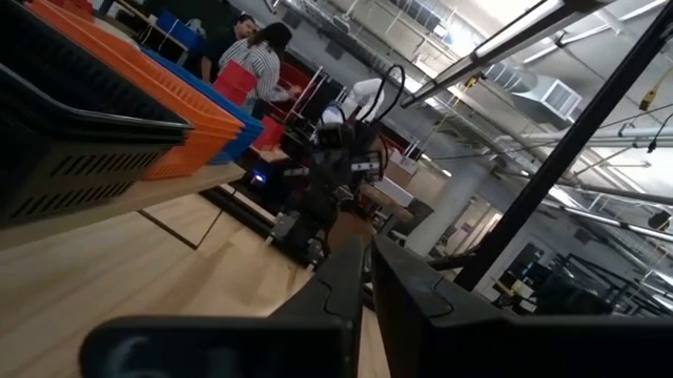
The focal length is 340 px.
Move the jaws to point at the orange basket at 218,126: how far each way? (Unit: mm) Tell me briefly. 116 millimetres left and 8 millimetres up, roughly.
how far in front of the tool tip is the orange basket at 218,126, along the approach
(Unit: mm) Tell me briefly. Estimated 201 millimetres.
